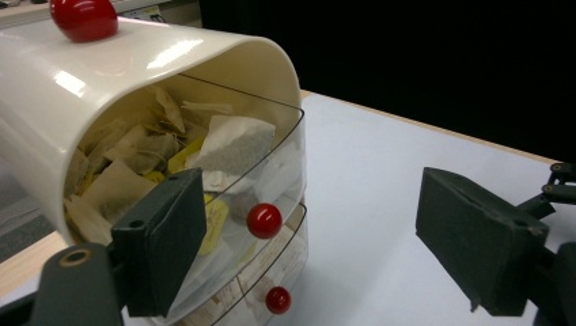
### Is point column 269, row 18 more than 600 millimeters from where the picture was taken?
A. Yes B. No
A

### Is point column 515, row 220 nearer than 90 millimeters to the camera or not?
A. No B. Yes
B

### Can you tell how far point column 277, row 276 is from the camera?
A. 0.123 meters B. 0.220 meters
B

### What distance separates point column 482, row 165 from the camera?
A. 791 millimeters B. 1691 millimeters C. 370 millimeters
C

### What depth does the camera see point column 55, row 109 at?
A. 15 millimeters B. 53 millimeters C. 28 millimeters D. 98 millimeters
D

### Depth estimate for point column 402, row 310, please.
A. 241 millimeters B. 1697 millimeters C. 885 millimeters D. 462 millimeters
A

